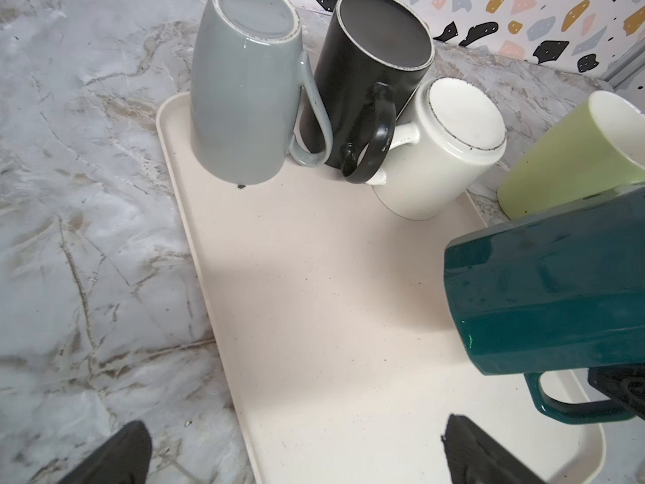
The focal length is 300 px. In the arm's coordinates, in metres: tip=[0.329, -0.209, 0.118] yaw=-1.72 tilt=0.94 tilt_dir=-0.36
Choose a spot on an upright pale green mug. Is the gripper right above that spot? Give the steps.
Upright pale green mug: at (585, 153)
Spot straight below the gripper: (254, 424)
Gap right in the picture: about 0.245 m
Gap up in the picture: about 0.186 m
Picture right, in the arm's axes = (cos(yaw), sin(yaw)) = (cos(-1.72), sin(-1.72)) = (-0.149, -0.989)
Picture up, in the arm's axes = (-sin(yaw), cos(yaw)) = (0.989, -0.149)
Move = gap right * picture right + gap up * picture up = 0.245 * (-0.149, -0.989) + 0.186 * (0.989, -0.149) = (0.147, -0.270) m
Goal = tip + move = (0.329, -0.209) + (0.147, -0.270) = (0.476, -0.479) m
Length of the move = sqrt(0.147^2 + (-0.270)^2) = 0.307 m
Lined up (within 0.02 m)? 0.307 >= 0.02, so no
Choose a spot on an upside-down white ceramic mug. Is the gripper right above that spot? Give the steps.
Upside-down white ceramic mug: at (441, 144)
Spot straight below the gripper: (254, 424)
Gap right in the picture: about 0.110 m
Gap up in the picture: about 0.167 m
Picture right, in the arm's axes = (cos(yaw), sin(yaw)) = (cos(-1.72), sin(-1.72)) = (-0.149, -0.989)
Picture up, in the arm's axes = (-sin(yaw), cos(yaw)) = (0.989, -0.149)
Move = gap right * picture right + gap up * picture up = 0.110 * (-0.149, -0.989) + 0.167 * (0.989, -0.149) = (0.149, -0.134) m
Goal = tip + move = (0.329, -0.209) + (0.149, -0.134) = (0.478, -0.343) m
Length of the move = sqrt(0.149^2 + (-0.134)^2) = 0.200 m
Lined up (within 0.02 m)? 0.200 >= 0.02, so no
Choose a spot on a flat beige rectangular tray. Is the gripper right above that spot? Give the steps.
Flat beige rectangular tray: at (316, 310)
Spot straight below the gripper: (254, 424)
Gap right in the picture: about 0.041 m
Gap up in the picture: about 0.071 m
Picture right, in the arm's axes = (cos(yaw), sin(yaw)) = (cos(-1.72), sin(-1.72)) = (-0.149, -0.989)
Picture up, in the arm's axes = (-sin(yaw), cos(yaw)) = (0.989, -0.149)
Move = gap right * picture right + gap up * picture up = 0.041 * (-0.149, -0.989) + 0.071 * (0.989, -0.149) = (0.064, -0.051) m
Goal = tip + move = (0.329, -0.209) + (0.064, -0.051) = (0.393, -0.260) m
Length of the move = sqrt(0.064^2 + (-0.051)^2) = 0.082 m
Lined up (within 0.02 m)? 0.082 >= 0.02, so no
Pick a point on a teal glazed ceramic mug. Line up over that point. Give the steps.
Teal glazed ceramic mug: at (589, 284)
Spot straight below the gripper: (254, 424)
Gap right in the picture: about 0.124 m
Gap up in the picture: about 0.053 m
Picture right, in the arm's axes = (cos(yaw), sin(yaw)) = (cos(-1.72), sin(-1.72)) = (-0.149, -0.989)
Picture up, in the arm's axes = (-sin(yaw), cos(yaw)) = (0.989, -0.149)
Move = gap right * picture right + gap up * picture up = 0.124 * (-0.149, -0.989) + 0.053 * (0.989, -0.149) = (0.034, -0.131) m
Goal = tip + move = (0.329, -0.209) + (0.034, -0.131) = (0.363, -0.340) m
Length of the move = sqrt(0.034^2 + (-0.131)^2) = 0.135 m
Lined up before the move (within 0.02 m)? 0.135 >= 0.02, so no
